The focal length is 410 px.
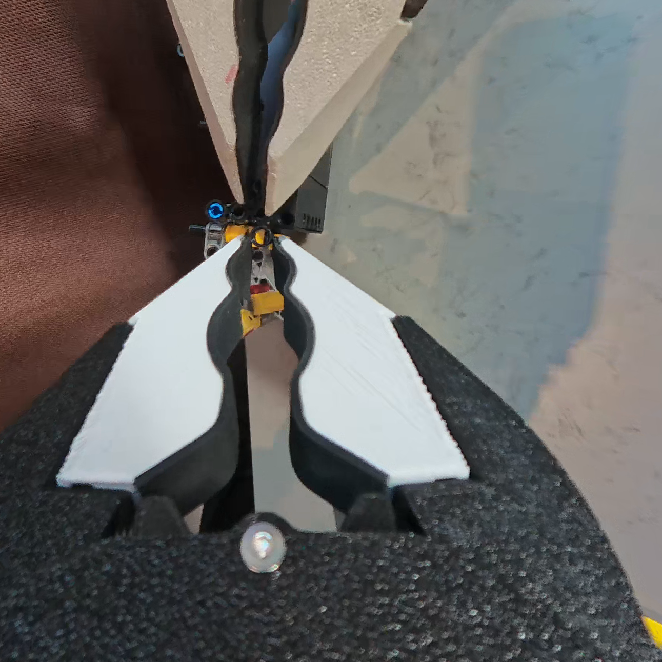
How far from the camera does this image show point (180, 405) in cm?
7.4

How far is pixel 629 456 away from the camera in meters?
0.190

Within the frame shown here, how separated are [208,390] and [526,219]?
156 mm

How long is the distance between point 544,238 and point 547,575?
0.488 feet

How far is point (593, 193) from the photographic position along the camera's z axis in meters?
0.171

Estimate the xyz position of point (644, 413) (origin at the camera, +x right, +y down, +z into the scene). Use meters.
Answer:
(0.116, 0.029, 0.184)

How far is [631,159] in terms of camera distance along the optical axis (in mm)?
164

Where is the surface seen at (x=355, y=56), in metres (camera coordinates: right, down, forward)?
(0.005, -0.063, 0.089)

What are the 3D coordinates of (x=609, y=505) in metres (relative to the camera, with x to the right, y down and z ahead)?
(0.109, 0.068, 0.197)

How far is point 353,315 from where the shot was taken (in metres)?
0.100

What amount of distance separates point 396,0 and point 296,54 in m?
0.023

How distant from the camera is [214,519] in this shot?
288 mm

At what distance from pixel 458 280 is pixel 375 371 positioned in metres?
0.124

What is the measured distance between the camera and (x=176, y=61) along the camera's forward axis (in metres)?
0.163

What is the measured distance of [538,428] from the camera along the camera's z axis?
0.200 metres

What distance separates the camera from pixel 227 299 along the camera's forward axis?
0.099 m
